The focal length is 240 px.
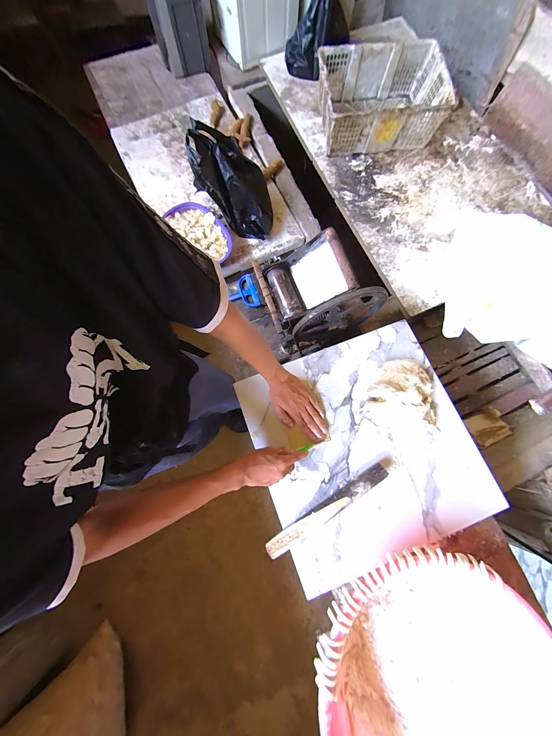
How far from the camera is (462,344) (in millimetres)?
1034

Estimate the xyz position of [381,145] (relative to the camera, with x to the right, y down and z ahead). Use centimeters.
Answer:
(43.0, -90.9, 99.3)

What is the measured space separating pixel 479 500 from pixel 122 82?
211.6 cm

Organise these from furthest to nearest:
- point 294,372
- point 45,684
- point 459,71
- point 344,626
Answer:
point 459,71 → point 45,684 → point 294,372 → point 344,626

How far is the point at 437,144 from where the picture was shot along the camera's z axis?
1.07m

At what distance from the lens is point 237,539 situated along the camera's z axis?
51.52 inches

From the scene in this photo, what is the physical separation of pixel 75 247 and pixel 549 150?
165.1cm

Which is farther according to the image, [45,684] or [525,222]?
[45,684]

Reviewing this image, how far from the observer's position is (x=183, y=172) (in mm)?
1053

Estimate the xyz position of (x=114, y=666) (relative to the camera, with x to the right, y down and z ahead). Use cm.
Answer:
(-74.0, 136.9, 111.3)

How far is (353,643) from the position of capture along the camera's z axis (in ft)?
1.64

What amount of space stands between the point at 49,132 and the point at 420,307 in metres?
1.00

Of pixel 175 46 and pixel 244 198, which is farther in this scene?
pixel 175 46

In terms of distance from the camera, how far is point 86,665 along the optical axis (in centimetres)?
106.9

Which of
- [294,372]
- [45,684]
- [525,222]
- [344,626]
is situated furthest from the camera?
[45,684]

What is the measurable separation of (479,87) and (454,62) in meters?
0.16

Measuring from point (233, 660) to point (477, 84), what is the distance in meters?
3.00

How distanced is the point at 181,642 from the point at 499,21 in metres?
3.00

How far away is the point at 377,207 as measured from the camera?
3.232 feet

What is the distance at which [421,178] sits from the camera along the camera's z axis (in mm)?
1019

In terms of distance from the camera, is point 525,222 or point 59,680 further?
point 59,680

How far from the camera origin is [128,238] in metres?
0.20

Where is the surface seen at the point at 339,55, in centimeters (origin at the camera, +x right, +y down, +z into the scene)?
(24.9, -123.8, 96.2)
